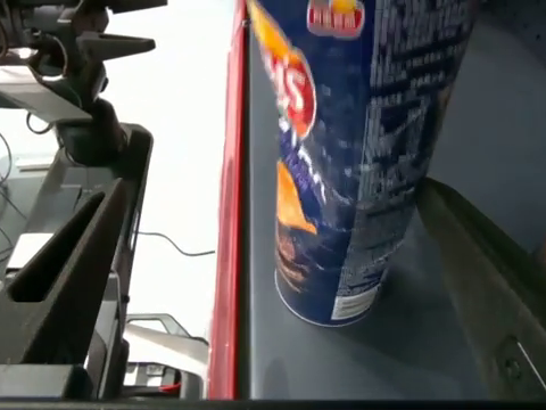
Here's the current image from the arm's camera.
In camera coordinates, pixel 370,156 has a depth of 4.6 inches.
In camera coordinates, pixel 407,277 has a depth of 10.0 inches.
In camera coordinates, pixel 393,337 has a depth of 9.1 inches.
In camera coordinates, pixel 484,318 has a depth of 3.7 inches.
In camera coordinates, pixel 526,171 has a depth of 11.9 inches.
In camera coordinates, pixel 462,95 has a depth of 14.2 inches.
